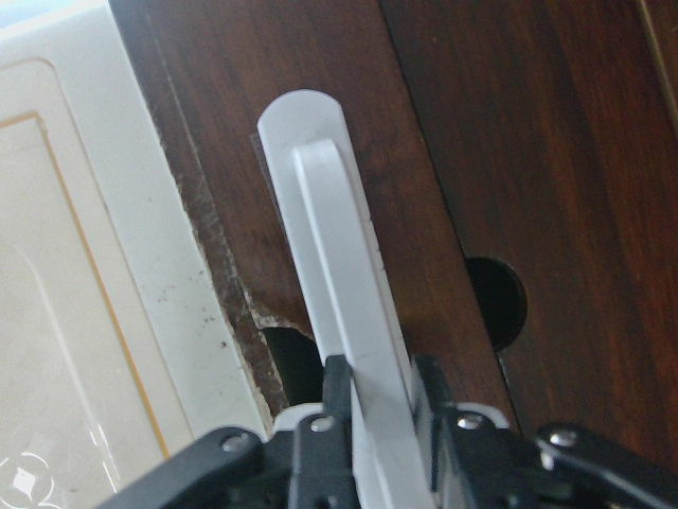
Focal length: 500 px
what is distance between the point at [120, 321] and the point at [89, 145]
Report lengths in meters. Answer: ~0.067 meters
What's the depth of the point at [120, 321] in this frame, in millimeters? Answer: About 187 millimeters from the camera.
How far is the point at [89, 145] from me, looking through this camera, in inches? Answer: It's roughly 7.2 inches from the lens.
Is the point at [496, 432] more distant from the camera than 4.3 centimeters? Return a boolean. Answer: true
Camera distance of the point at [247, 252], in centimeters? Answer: Roughly 18.0 centimeters.
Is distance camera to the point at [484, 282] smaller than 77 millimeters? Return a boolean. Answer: false
